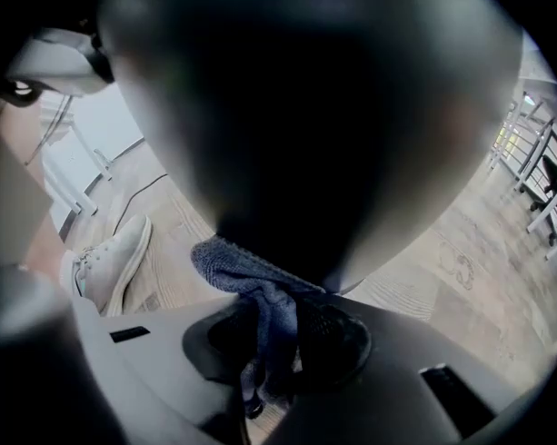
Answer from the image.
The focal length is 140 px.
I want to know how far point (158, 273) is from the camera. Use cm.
19.3cm.

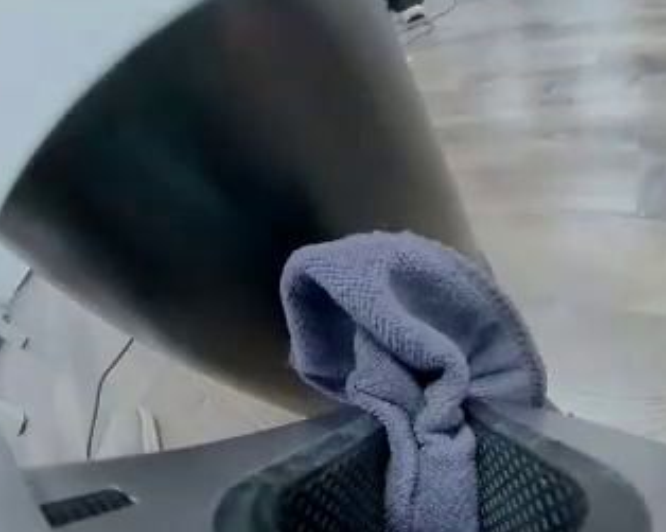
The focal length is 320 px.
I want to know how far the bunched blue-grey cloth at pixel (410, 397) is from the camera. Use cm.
9.0cm.

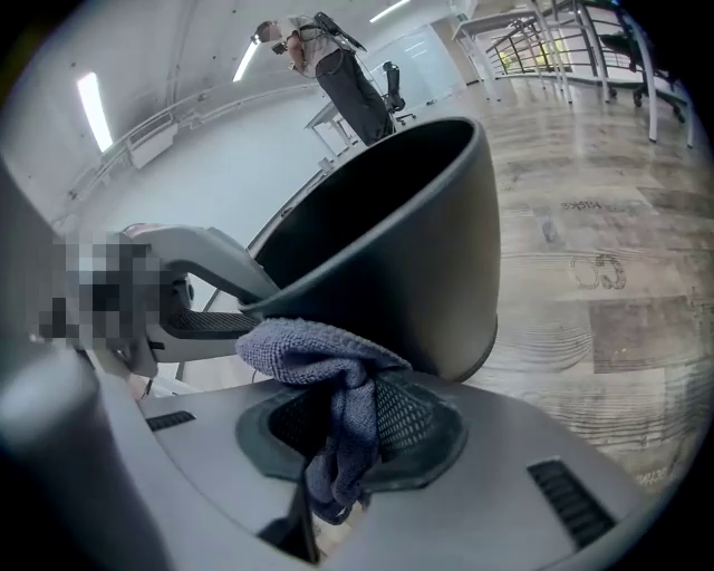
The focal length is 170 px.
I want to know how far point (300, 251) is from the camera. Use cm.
18.7cm.

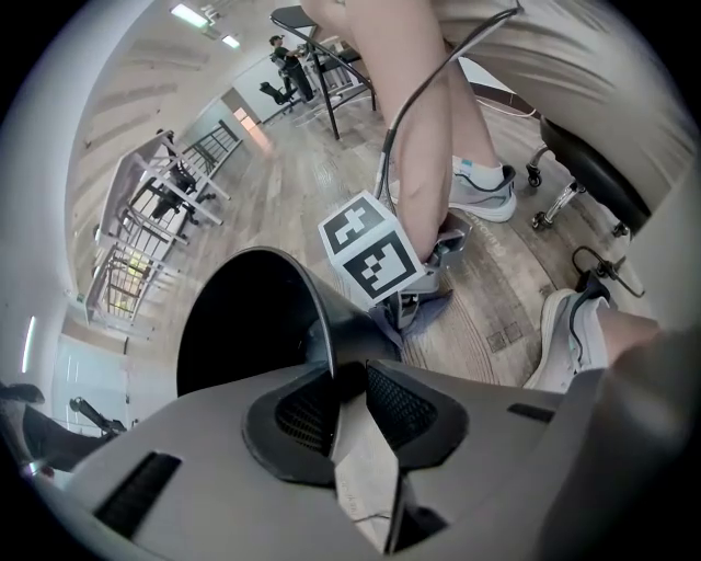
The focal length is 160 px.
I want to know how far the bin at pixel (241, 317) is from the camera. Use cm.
18.8cm.

